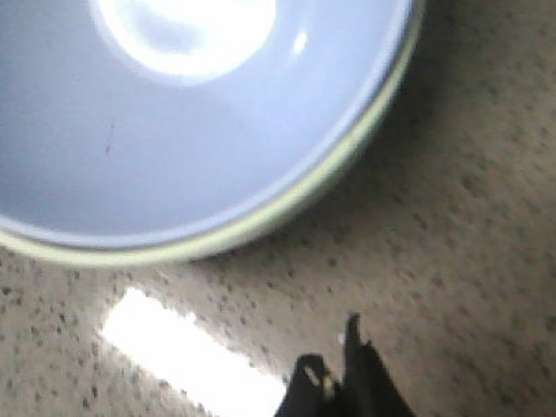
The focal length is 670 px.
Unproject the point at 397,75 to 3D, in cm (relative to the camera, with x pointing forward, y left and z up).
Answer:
(13.9, -2.5, 2.8)

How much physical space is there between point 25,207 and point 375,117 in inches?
3.26

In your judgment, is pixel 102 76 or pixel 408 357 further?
pixel 102 76

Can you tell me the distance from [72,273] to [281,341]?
6.9 centimetres

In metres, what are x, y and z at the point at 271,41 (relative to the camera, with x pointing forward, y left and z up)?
(0.207, 0.002, 0.051)

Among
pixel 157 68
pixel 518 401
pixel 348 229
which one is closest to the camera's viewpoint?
pixel 518 401

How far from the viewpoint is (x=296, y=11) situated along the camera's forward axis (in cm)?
20.4

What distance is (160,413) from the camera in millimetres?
193

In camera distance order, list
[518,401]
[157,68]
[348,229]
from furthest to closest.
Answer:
[157,68] > [348,229] > [518,401]

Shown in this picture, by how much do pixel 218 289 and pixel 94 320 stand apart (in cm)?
3.9

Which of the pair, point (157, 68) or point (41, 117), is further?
point (157, 68)

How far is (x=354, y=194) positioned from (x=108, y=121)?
0.07m

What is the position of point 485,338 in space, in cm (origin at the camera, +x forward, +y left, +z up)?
(17.6, -5.6, -3.5)

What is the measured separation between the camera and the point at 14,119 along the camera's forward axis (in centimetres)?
18.1

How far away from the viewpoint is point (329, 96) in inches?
6.49

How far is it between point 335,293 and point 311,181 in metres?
0.06

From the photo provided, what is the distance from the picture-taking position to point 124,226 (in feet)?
0.51

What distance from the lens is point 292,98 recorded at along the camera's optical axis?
18.7 centimetres

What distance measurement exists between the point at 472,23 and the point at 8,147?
5.22 inches

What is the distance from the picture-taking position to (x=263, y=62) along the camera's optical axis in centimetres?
20.6

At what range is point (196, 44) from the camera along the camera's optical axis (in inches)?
8.43

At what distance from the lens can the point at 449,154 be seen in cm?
19.0

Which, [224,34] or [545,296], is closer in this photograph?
[545,296]
